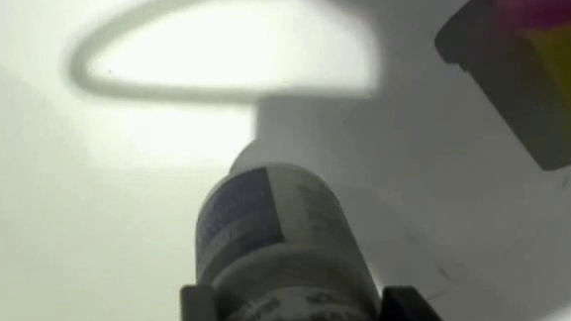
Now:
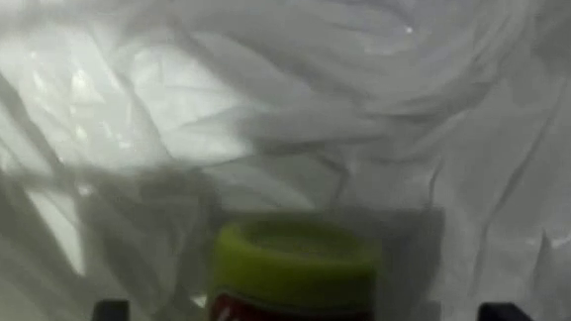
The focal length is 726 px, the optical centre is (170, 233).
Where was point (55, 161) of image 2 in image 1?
out of view
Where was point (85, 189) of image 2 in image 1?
out of view
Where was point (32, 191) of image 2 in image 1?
out of view
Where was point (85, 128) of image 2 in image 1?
out of view
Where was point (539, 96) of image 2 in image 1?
out of view
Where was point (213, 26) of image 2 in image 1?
out of view
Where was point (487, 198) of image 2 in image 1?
out of view
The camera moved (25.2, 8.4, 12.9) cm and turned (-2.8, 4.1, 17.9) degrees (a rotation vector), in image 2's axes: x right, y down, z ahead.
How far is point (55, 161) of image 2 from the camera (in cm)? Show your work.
Match in image 1: out of view, so can't triangulate
Depth ≈ 17.3 cm
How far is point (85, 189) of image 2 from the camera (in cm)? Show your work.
Match in image 1: out of view, so can't triangulate
Depth ≈ 17.6 cm
